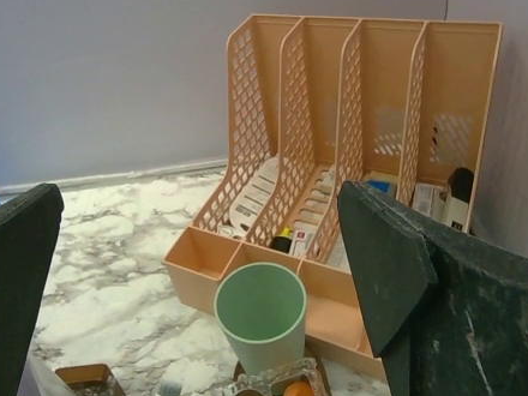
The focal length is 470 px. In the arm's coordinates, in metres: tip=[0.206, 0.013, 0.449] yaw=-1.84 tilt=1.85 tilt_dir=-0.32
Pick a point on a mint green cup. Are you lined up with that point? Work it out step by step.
Mint green cup: pixel (259, 304)
Spot straight below the gripper: below the image
Gap right in the image ≈ -0.011 m
Gap up in the image ≈ 0.199 m
Image right, in the arm's axes = (cos(yaw), sin(yaw)) = (cos(-1.84), sin(-1.84)) = (-0.266, -0.964)
Image up, in the arm's axes = (-sin(yaw), cos(yaw)) = (0.964, -0.266)
Move = gap right · image right + gap up · image up = -0.011 · (-0.266, -0.964) + 0.199 · (0.964, -0.266) = (0.195, -0.042) m
New position = tip + move = (0.206, 0.013) + (0.195, -0.042) = (0.401, -0.029) m
Length of the move = √(0.195² + (-0.042)²) = 0.199 m
Lined up (within 0.02 m)? 0.199 ≥ 0.02, so no
